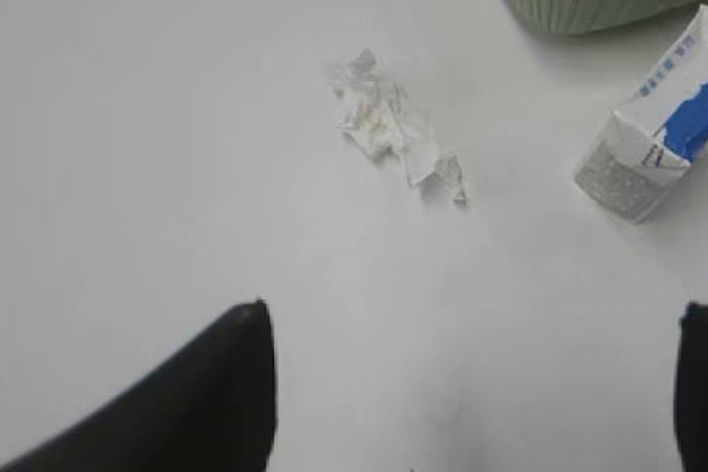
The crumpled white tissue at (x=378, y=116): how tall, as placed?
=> 0.042 m
